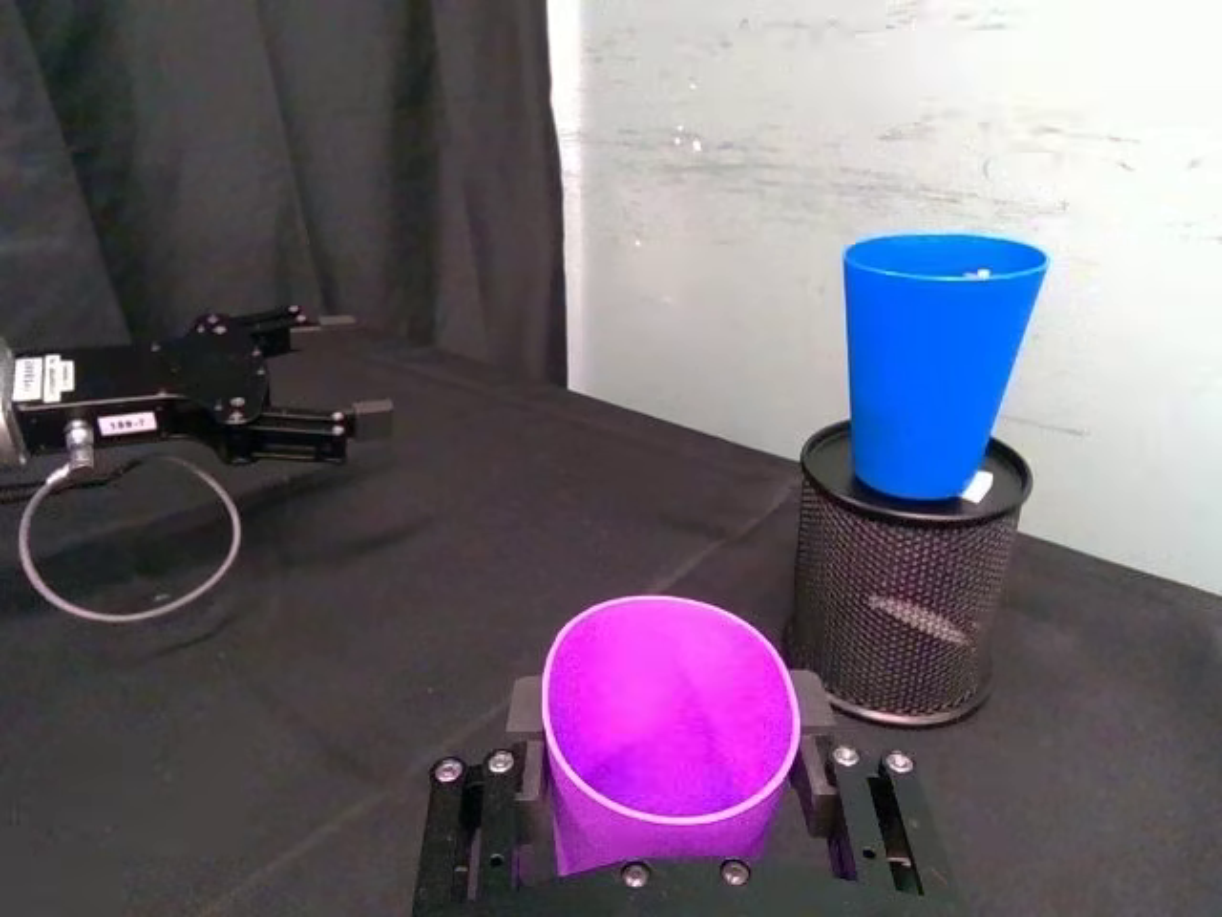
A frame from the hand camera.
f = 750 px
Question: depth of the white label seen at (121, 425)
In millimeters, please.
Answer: 326 mm, roughly.

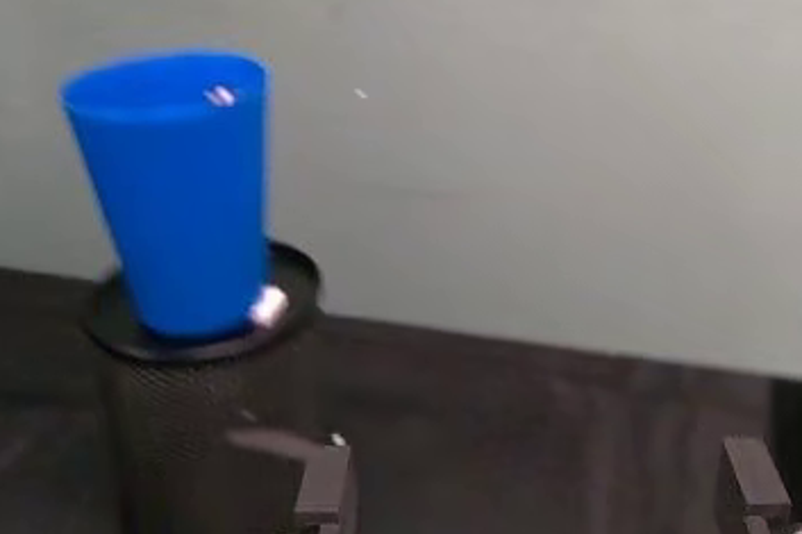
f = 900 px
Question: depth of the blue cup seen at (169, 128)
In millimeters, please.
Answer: 257 mm, roughly.

